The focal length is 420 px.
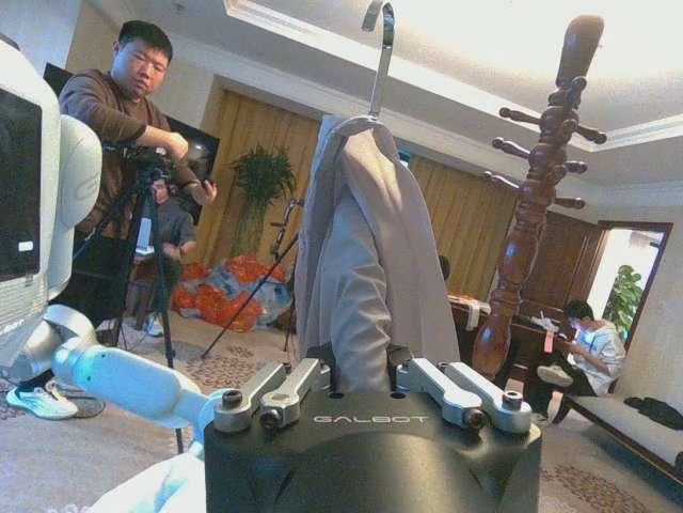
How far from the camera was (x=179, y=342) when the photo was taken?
3.028 metres

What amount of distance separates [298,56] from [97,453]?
340.0 cm

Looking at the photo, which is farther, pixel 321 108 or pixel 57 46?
pixel 321 108

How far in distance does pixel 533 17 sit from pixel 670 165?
88.10 inches

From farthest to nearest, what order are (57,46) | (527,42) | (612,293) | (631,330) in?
(612,293) → (631,330) → (57,46) → (527,42)

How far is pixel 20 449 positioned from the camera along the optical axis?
1.530 meters

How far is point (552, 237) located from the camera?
189.48 inches

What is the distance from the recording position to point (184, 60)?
419.7cm

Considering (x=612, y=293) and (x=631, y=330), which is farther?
(x=612, y=293)

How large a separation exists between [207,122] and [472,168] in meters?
3.056

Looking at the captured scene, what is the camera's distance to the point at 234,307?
3.732 meters

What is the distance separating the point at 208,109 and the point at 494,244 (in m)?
3.938

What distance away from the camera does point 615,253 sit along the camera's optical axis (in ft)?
16.101

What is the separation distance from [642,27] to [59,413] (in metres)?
3.456

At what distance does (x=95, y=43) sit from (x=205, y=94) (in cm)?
102.8

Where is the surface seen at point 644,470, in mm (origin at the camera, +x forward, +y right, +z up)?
(3220, 2392, -1638)

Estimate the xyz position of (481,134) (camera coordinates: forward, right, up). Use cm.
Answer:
(431.1, 150.7, 130.2)

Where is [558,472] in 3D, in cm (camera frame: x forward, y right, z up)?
(272.9, 146.7, -140.5)

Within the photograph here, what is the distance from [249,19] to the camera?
3311mm

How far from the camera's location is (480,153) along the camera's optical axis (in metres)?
4.693

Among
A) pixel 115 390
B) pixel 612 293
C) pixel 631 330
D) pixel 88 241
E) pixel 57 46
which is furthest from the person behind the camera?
pixel 612 293

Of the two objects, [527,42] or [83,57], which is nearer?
[527,42]

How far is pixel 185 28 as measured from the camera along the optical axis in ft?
12.871
